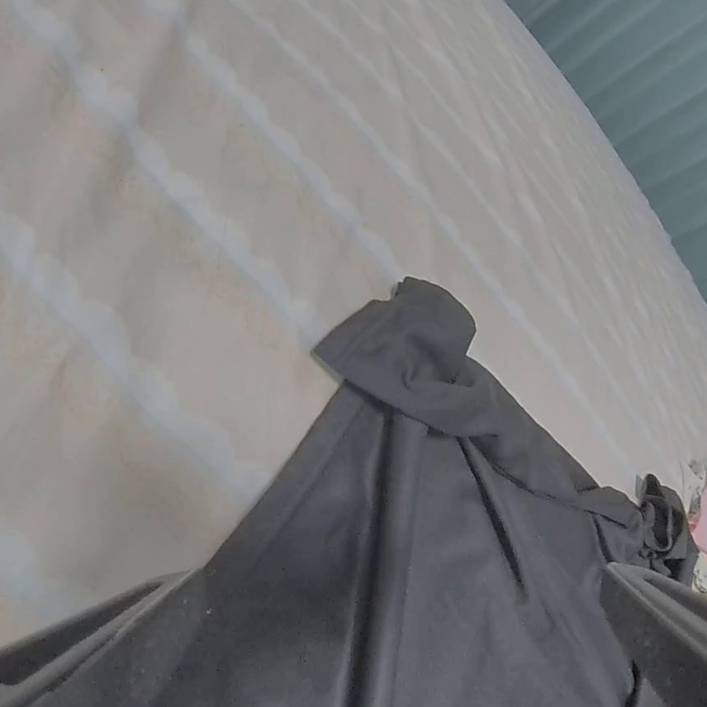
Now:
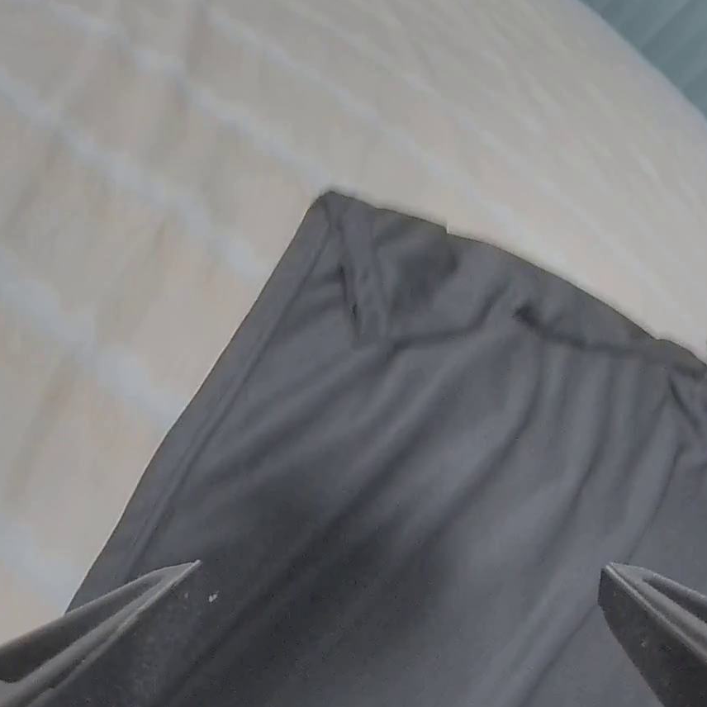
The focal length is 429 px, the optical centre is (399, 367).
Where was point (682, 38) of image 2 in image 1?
[658, 141]
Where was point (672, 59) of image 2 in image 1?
[643, 159]
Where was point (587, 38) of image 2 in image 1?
[574, 131]
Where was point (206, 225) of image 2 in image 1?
[125, 351]
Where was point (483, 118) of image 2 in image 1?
[466, 225]
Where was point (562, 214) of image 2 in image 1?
[526, 347]
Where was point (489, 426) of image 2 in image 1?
[419, 611]
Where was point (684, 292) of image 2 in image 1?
[623, 428]
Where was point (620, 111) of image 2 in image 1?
[593, 219]
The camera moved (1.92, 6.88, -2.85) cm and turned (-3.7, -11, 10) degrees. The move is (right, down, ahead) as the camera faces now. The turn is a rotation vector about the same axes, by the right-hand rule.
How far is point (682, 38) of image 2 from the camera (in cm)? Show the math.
Same point in image 1: (658, 141)
Lens distortion: too large to triangulate
Estimated depth ≈ 99.2 cm
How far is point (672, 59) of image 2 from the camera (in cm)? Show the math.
Same point in image 1: (643, 159)
Lens distortion: too large to triangulate
Estimated depth ≈ 105.7 cm
